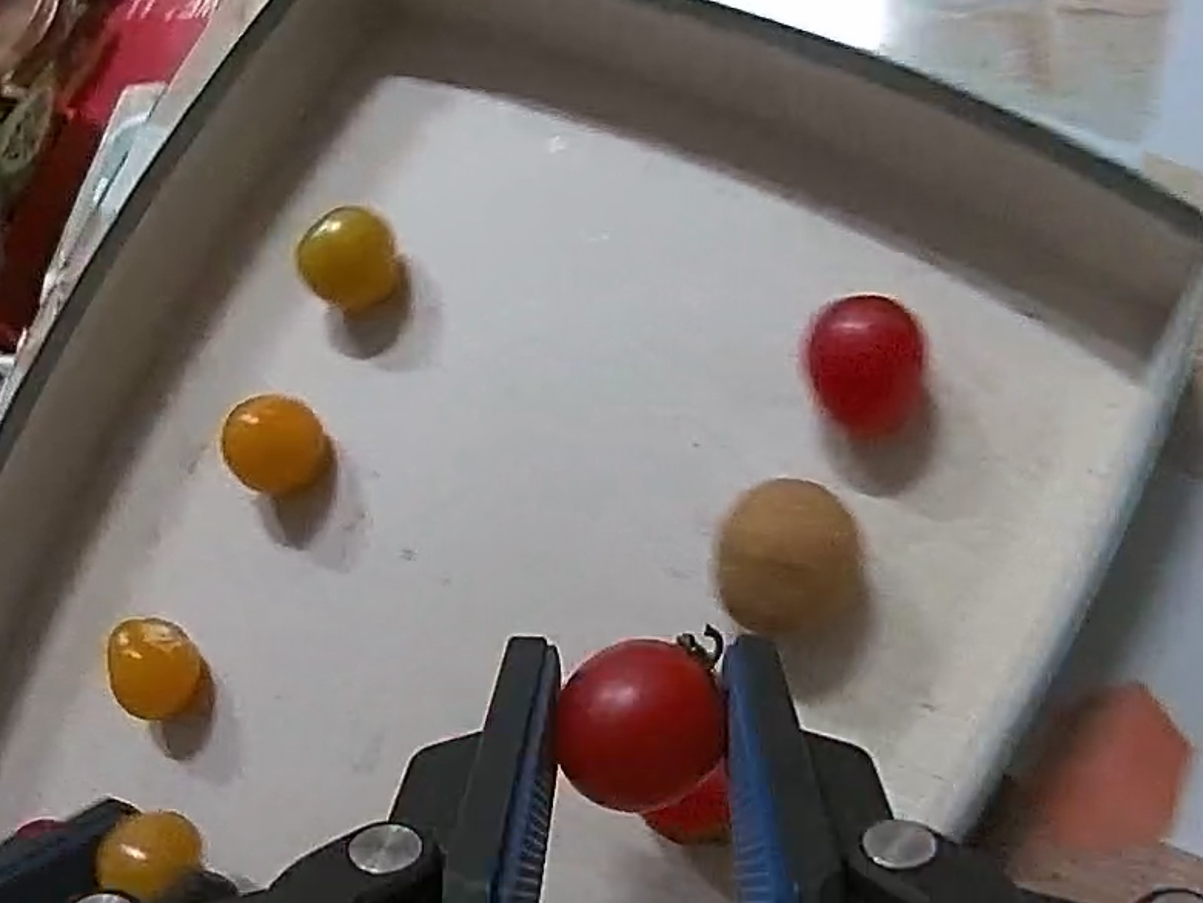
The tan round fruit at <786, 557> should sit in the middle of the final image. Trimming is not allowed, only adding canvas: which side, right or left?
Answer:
right
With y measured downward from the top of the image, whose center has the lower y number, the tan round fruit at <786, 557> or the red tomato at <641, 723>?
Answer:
the tan round fruit
